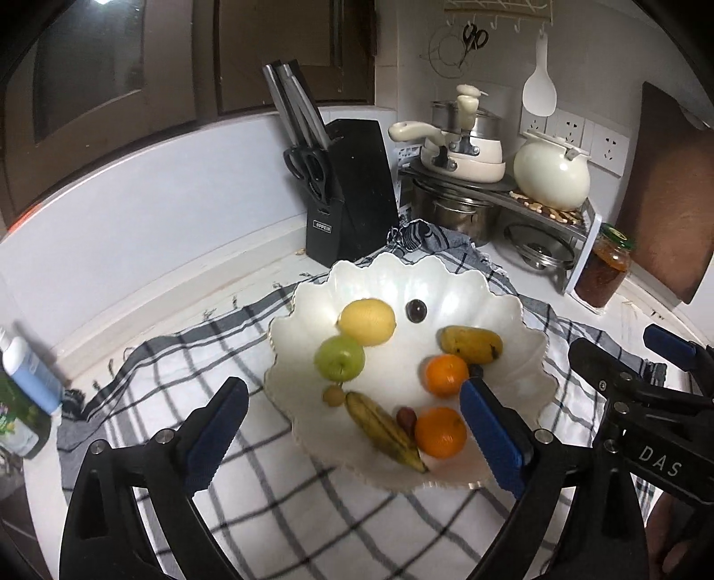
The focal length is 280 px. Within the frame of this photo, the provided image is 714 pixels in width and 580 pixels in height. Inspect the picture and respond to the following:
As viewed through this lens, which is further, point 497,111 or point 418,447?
point 497,111

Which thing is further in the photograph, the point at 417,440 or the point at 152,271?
the point at 152,271

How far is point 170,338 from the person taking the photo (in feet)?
1.044

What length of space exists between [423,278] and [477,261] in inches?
6.42

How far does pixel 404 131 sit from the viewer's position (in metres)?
0.315

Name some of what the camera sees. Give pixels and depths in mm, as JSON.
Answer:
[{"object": "white scalloped bowl", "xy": [513, 312], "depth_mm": 287}]

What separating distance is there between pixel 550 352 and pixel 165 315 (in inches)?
22.52

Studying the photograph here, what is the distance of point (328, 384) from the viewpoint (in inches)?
10.69

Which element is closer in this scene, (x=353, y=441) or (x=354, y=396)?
(x=353, y=441)

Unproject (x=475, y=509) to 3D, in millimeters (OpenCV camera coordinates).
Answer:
(110, 187, 177)

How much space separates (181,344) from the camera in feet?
1.039

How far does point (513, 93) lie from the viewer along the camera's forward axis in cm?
39.2

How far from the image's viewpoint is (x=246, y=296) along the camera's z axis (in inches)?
15.73

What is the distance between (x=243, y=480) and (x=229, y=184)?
38.5cm

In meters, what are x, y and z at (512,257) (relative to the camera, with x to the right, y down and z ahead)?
(0.333, -0.096, 0.500)

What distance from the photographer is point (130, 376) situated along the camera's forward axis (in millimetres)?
267

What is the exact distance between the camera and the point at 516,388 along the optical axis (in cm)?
24.2

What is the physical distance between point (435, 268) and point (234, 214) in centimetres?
31.2
